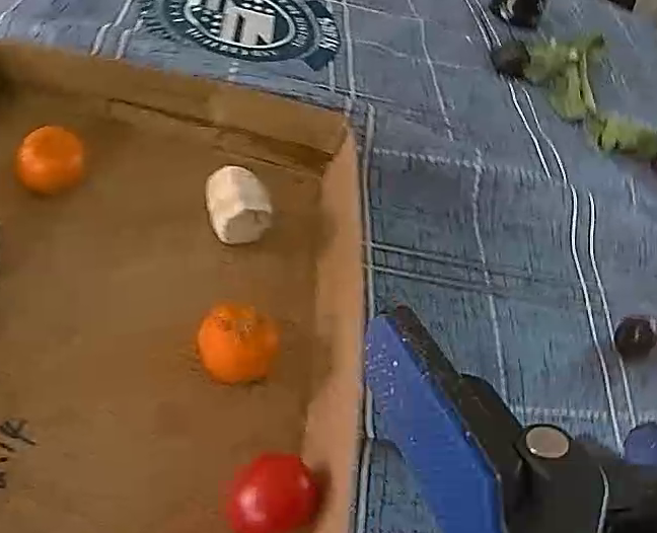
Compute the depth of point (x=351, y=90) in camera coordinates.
41.5 cm

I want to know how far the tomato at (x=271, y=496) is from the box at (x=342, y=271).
10.8 cm

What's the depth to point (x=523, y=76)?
50.3 cm

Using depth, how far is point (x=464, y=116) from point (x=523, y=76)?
11.0 cm

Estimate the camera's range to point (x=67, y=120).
30.6 cm

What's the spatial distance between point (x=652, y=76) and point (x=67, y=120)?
60.4 cm

